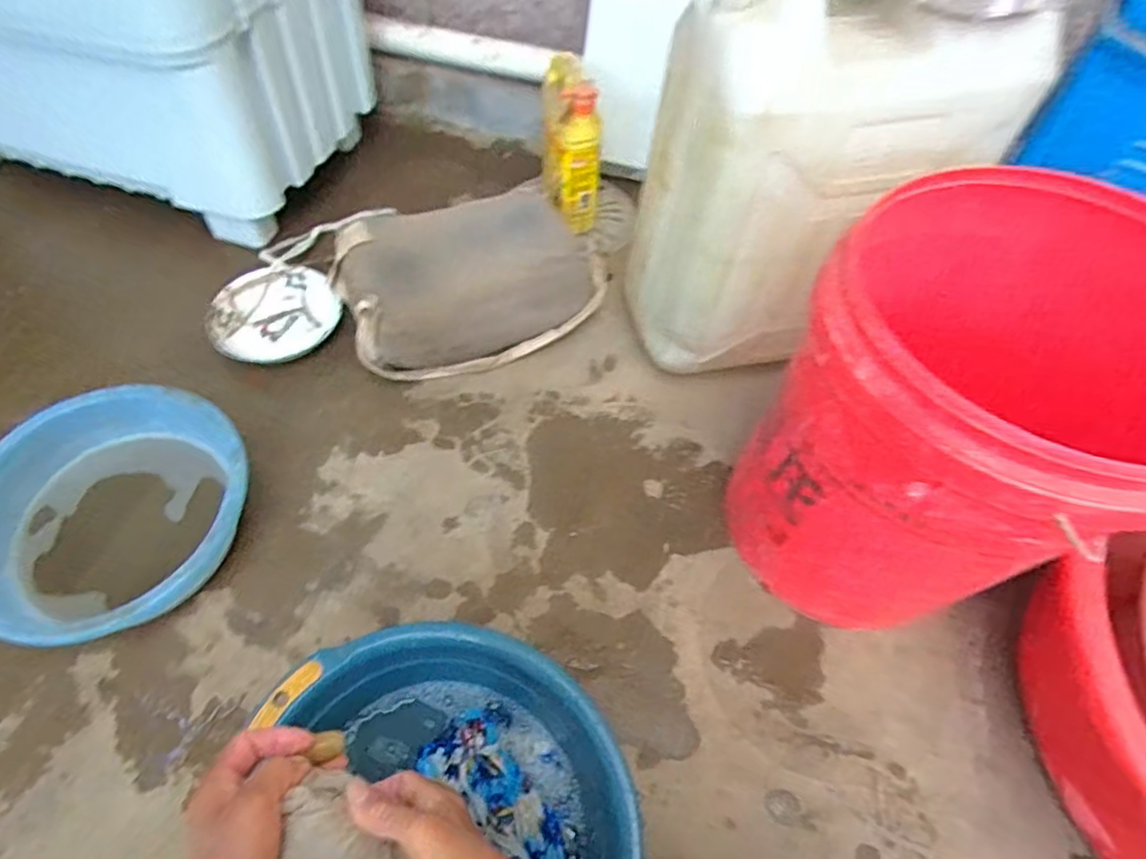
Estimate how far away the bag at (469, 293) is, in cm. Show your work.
Opposite edges: (349, 309), (602, 256)
Physical size ≈ 37.6 cm
Size in the image = sqrt((602 - 349)^2 + (309 - 256)^2) = 258 px
Focal length ≈ 620 px
Depth = focal length * physical size / size in the image = 620 * 37.6 / 258 = 90.4 cm
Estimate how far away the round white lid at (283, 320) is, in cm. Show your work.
Opposite edges: (206, 315), (343, 315)
Physical size ≈ 20.7 cm
Size in the image = 343 - 206 = 137 px
Depth = focal length * physical size / size in the image = 620 * 20.7 / 137 = 93.7 cm
